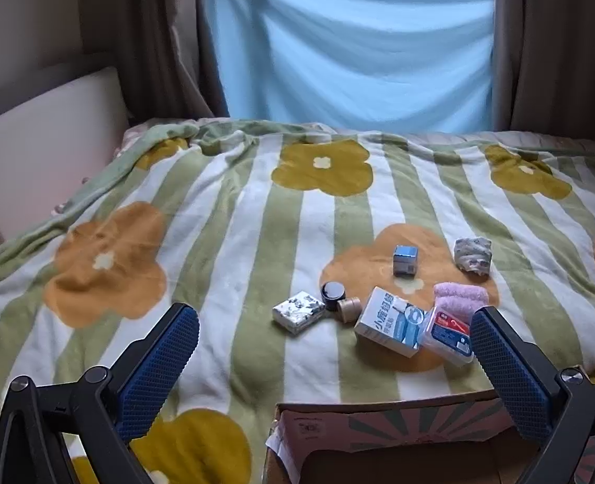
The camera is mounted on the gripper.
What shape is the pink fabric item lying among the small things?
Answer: It is rolled into a short cylinder.
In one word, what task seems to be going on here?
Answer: Packing
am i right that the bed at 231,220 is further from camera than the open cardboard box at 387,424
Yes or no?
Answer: Yes
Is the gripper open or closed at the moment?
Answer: Wide open
